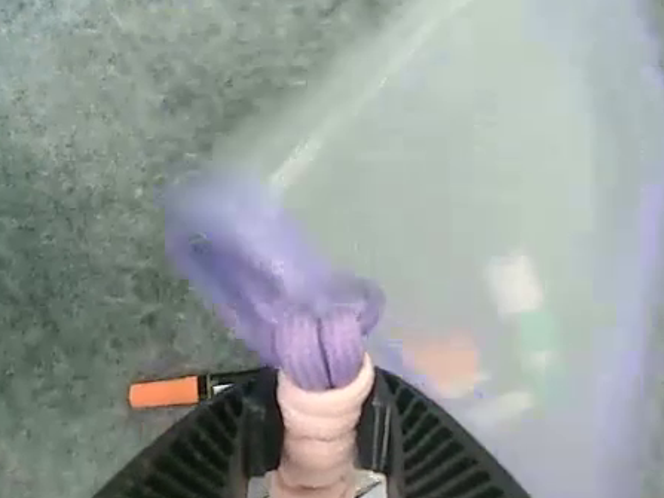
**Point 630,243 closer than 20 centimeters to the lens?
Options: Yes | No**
No

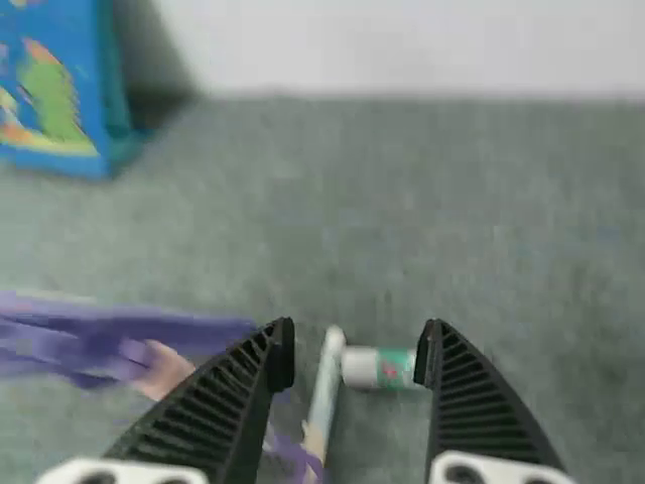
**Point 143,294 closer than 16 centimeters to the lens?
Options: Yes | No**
No

